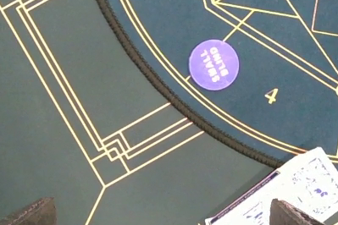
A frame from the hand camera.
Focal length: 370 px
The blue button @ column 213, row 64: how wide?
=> around 48 mm
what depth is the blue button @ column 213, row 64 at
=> around 343 mm
